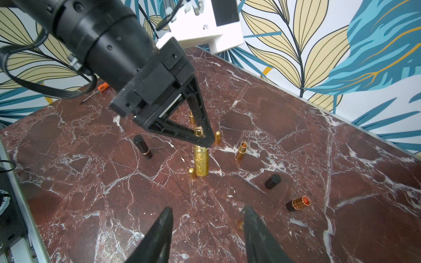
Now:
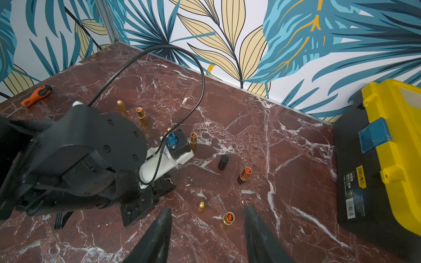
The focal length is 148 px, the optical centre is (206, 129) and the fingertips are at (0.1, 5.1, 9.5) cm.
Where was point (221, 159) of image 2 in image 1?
[271, 177]
